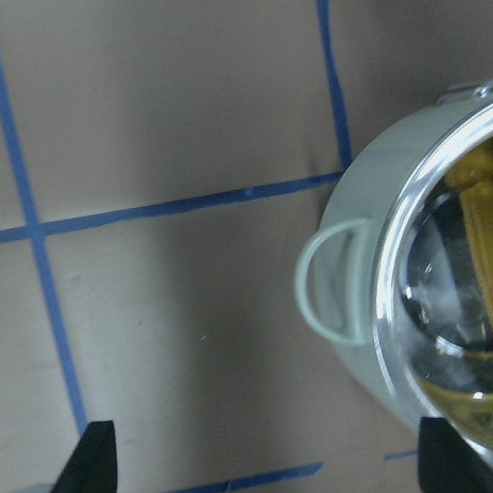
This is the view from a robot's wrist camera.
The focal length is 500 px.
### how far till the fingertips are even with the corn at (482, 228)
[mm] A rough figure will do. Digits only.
210

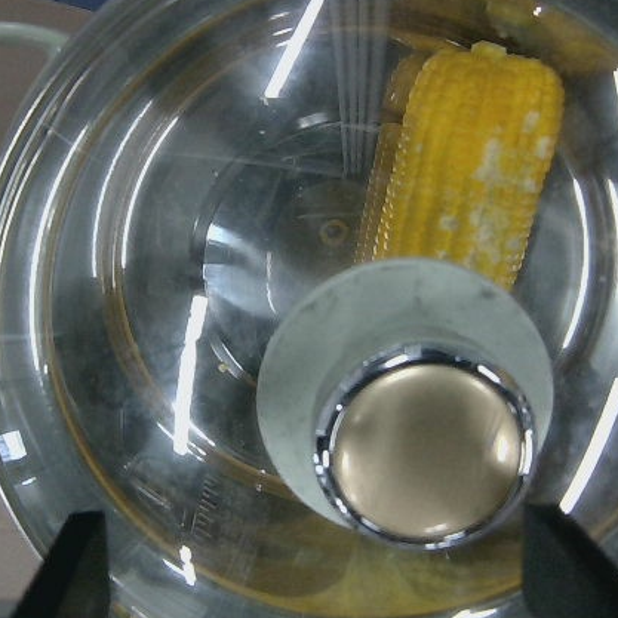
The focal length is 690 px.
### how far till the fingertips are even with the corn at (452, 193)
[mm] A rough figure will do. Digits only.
73

